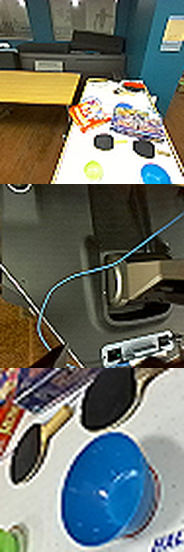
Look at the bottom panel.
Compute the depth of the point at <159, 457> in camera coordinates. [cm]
37.1 centimetres
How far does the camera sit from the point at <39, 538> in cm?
53.5 centimetres
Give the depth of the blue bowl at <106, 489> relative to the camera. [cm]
41.8 centimetres
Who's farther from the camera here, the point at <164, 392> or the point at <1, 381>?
the point at <1, 381>
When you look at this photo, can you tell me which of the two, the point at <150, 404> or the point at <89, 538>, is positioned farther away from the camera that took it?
the point at <150, 404>
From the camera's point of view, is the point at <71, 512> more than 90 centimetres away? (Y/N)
N
